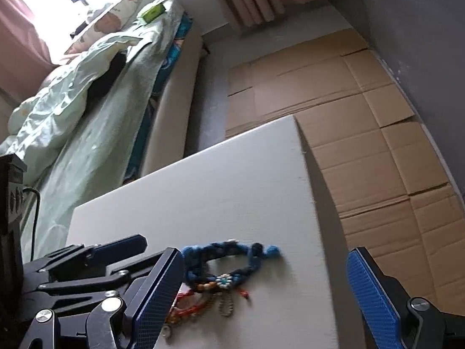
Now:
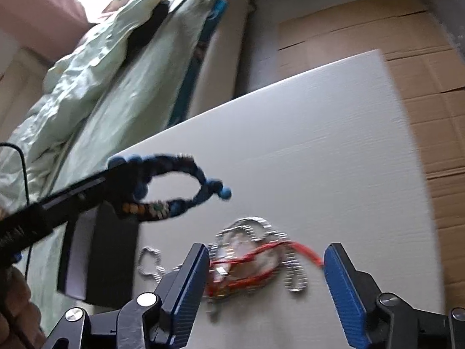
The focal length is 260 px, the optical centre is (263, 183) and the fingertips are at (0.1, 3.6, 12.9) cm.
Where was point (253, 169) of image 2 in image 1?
[195, 222]
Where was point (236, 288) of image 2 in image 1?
[184, 316]
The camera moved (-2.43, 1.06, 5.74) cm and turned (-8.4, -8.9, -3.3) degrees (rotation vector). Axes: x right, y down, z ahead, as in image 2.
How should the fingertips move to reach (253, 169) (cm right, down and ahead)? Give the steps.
Match in image 1: (195, 222)
Lens distortion: too large to triangulate
Depth by eye ≈ 21.8 cm
Right of the camera = (x − centre x) × depth ÷ focal length = (253 − 263) × 21.8 ÷ 260 = -0.8 cm
Down from the camera = (y − centre y) × depth ÷ focal length = (169 − 183) × 21.8 ÷ 260 = -1.2 cm
From the fingertips = (right, down, depth) − fingertips = (-0.8, -1.2, 21.8) − (0.1, 3.6, 12.9) = (-0.9, -4.8, 8.9) cm
Between the fingers? no
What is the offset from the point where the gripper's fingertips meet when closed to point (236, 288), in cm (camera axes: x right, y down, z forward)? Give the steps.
Match in image 1: (184, 316)
Lens distortion: too large to triangulate
Depth by eye ≈ 17.8 cm
Right of the camera ≈ -1.9 cm
Down from the camera ≈ 7.6 cm
From the fingertips = (right, down, depth) − fingertips = (-1.9, 7.6, 17.8) − (0.1, 3.6, 12.9) = (-2.0, 4.0, 4.9) cm
Between the fingers? no
